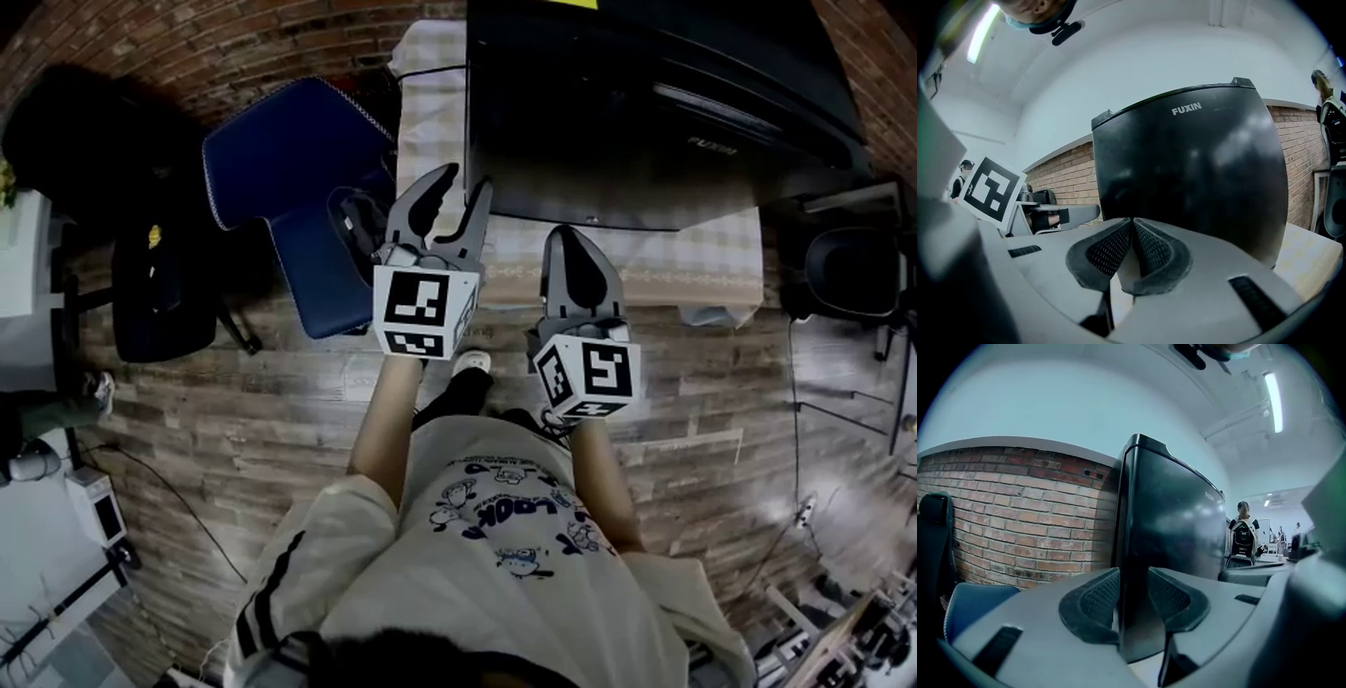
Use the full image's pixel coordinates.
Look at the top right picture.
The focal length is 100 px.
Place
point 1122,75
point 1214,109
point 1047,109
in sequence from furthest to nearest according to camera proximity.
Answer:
point 1047,109 → point 1122,75 → point 1214,109

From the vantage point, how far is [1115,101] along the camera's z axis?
24.26 inches

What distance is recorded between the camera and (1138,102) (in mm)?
183

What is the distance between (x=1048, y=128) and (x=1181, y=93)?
1.269m

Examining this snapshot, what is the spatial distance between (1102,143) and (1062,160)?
95.8 centimetres

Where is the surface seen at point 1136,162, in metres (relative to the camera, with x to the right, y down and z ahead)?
(0.006, -0.013, 0.182)

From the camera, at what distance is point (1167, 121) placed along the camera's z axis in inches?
6.40

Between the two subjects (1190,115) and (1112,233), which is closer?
(1112,233)

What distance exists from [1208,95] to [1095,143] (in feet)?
0.824

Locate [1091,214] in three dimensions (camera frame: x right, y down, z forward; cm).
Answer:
(-6.7, 7.2, 14.8)

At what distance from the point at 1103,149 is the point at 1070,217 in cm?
14.3

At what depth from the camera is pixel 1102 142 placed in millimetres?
210

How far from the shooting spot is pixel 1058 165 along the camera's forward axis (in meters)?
0.936

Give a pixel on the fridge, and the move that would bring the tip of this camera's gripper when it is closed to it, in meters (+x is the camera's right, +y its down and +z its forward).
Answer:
[1192, 175], offset (0.101, -0.043, 0.041)

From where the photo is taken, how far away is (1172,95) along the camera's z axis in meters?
0.158

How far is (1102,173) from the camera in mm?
208

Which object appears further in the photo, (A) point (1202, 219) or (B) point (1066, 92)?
(B) point (1066, 92)

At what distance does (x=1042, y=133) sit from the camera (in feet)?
2.977
